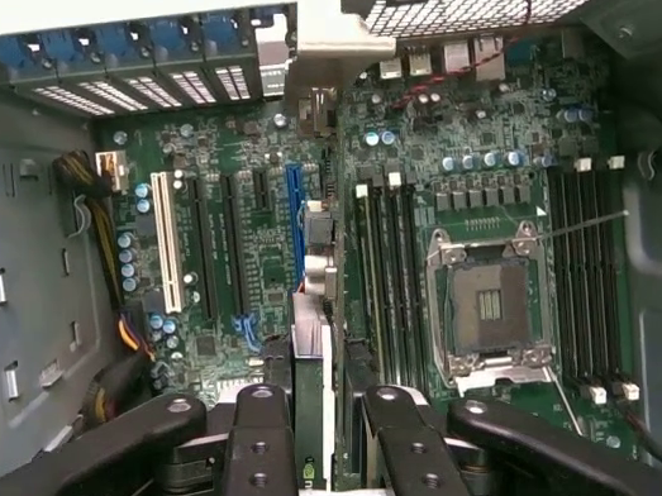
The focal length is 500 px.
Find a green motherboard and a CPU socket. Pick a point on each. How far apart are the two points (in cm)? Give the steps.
Green motherboard: pixel (475, 180), depth ≈ 31.4 cm
CPU socket: pixel (489, 285), depth ≈ 31.5 cm
Difference in the image plane ≈ 6.7 cm
Depth difference = 31.5 − 31.4 = 0.1 cm
Straight-line distance = √(difference in the image plane² + depth difference²) = √(6.7² + 0.1²) = 6.7 cm
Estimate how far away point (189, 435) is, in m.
0.095
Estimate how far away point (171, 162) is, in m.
0.313
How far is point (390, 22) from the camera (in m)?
0.242
